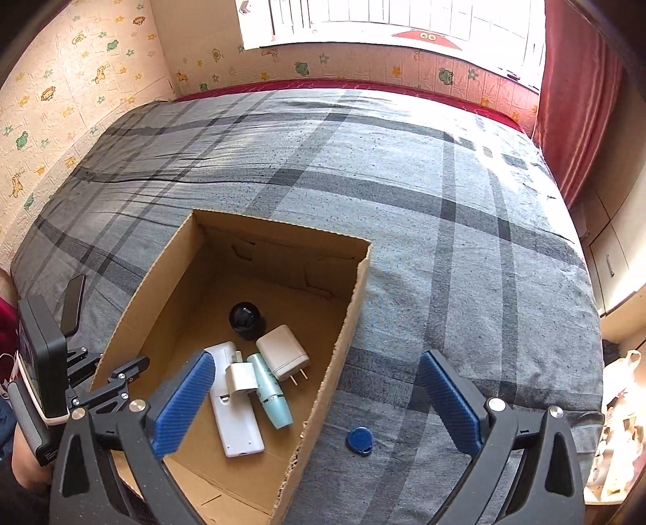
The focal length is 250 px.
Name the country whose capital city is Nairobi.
Kenya
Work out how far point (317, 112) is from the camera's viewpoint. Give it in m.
I'd estimate 0.604 m.
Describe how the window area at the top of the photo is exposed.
Very bright and overexposed
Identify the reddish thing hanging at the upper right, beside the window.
It is a curtain.
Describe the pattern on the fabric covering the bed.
It has a plaid pattern of dark stripes crossing on grey.
